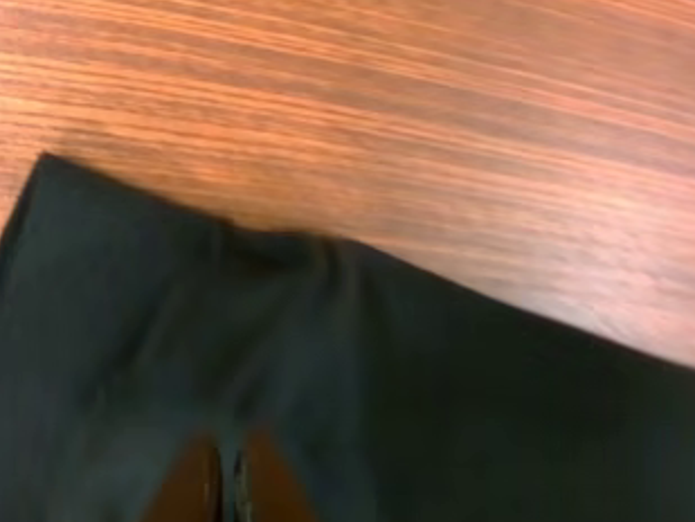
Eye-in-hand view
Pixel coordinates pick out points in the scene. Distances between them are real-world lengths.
What distance is there between pixel (x=149, y=334) and pixel (x=561, y=167)?
16.1 cm

What's the camera depth reading for pixel (x=561, y=167)?
28.2 cm

Next: pixel (x=34, y=509) or pixel (x=491, y=181), which is closer to the camera?
pixel (x=34, y=509)

What is the depth value of pixel (x=484, y=151)?
27.0 cm

How far is pixel (x=365, y=397) from me, looking through this camera?
26.7 cm

Pixel (x=149, y=334) is how far from the camera?
23.8 cm

From where this photo was taken, how far away is pixel (x=255, y=412)?
25.4 cm

Between pixel (x=491, y=181) and pixel (x=484, y=151), how far is it?
1.1 cm

